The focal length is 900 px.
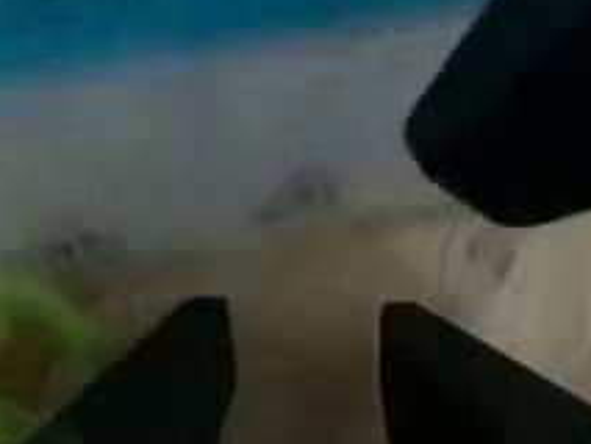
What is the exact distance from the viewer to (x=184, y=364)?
0.08 metres

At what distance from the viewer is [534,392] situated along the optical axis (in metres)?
0.08

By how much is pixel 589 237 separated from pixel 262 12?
5.1 centimetres

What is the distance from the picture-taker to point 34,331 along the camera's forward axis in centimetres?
10.2

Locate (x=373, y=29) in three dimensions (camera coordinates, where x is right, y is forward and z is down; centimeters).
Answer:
(1.0, 11.8, -2.5)

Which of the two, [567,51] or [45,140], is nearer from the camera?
[567,51]

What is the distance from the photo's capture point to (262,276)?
107 millimetres

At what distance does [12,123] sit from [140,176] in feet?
0.06

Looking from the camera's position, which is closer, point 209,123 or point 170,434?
point 170,434

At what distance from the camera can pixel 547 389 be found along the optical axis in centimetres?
8.2

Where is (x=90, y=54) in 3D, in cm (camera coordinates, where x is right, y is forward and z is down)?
(-2.6, 11.1, -2.1)

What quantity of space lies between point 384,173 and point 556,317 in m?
0.03

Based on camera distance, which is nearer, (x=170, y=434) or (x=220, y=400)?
(x=170, y=434)

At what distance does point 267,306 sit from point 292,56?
32mm

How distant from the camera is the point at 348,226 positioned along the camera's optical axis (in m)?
0.11

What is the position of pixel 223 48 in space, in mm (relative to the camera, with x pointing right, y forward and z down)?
(-9, 113, -22)

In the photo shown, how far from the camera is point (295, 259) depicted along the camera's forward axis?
10.9 cm

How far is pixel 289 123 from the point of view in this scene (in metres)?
0.11

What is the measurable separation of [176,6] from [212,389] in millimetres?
50

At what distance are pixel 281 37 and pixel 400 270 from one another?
0.03 m

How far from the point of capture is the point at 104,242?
0.347 ft
